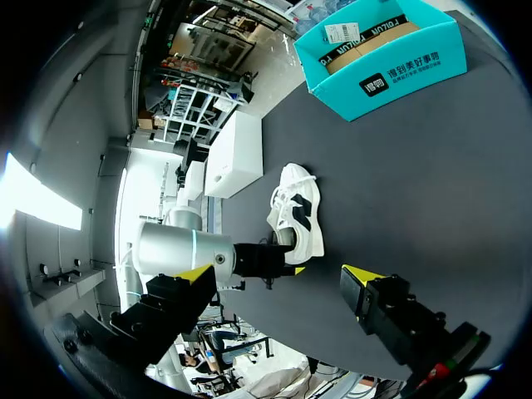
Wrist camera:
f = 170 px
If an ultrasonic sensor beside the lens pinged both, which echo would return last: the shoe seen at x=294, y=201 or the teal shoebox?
the shoe
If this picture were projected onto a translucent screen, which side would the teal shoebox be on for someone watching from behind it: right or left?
left
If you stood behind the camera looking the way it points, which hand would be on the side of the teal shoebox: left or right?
right
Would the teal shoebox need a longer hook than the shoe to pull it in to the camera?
no
